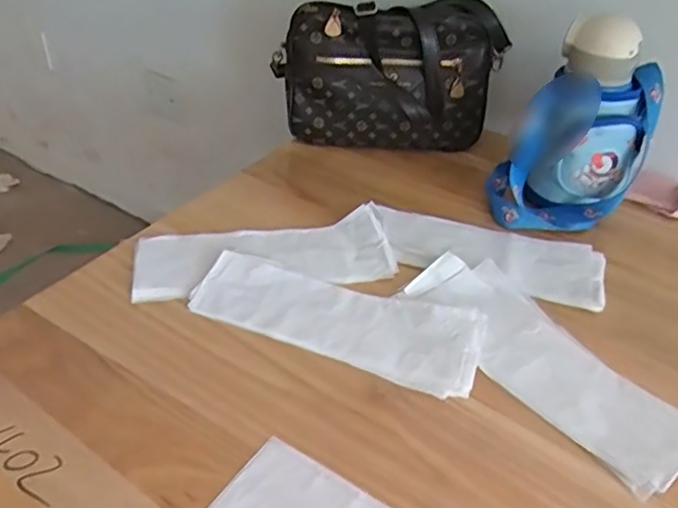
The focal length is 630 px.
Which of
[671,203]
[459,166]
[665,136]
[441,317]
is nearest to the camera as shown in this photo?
[441,317]

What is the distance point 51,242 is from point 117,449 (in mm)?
1065

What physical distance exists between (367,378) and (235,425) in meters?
0.114

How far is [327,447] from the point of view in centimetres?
47.2

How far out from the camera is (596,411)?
500 millimetres

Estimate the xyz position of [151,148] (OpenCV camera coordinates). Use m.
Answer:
(-0.414, -0.232, 1.389)

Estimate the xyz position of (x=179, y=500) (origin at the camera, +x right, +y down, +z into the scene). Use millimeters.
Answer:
(-110, 169, 432)

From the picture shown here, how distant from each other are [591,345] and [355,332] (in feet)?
0.705

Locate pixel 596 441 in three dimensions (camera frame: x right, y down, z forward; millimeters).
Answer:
(197, 143, 481)

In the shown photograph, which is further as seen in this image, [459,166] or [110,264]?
[459,166]

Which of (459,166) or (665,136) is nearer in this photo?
(459,166)

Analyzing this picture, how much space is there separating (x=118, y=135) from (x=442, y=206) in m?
0.927

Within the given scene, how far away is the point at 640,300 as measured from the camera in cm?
61.5

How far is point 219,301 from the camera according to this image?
576 mm

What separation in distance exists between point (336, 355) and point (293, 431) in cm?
8.6

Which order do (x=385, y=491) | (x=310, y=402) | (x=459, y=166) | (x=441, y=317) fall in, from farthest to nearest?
(x=459, y=166)
(x=441, y=317)
(x=310, y=402)
(x=385, y=491)

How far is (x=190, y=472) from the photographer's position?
448mm

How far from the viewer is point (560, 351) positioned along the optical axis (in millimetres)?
550

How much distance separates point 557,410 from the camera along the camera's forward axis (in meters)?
0.503

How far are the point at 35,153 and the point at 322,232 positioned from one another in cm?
122.6

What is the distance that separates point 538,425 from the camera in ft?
1.617

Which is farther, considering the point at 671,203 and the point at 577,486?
the point at 671,203

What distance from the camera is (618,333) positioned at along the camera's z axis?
581 millimetres
